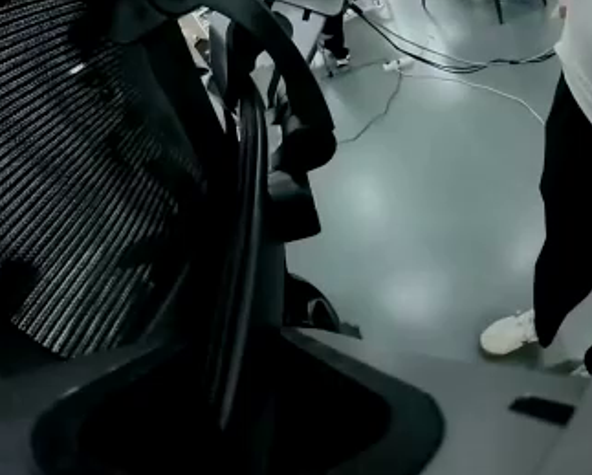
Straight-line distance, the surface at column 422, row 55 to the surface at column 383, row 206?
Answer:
1.54 m
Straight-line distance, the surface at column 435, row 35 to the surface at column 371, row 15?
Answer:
1.48 m
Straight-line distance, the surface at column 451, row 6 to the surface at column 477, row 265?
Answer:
2.87 m
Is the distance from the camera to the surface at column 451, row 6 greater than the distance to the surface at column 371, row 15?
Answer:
no
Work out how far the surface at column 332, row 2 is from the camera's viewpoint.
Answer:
0.20 m
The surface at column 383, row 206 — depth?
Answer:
1.39 m
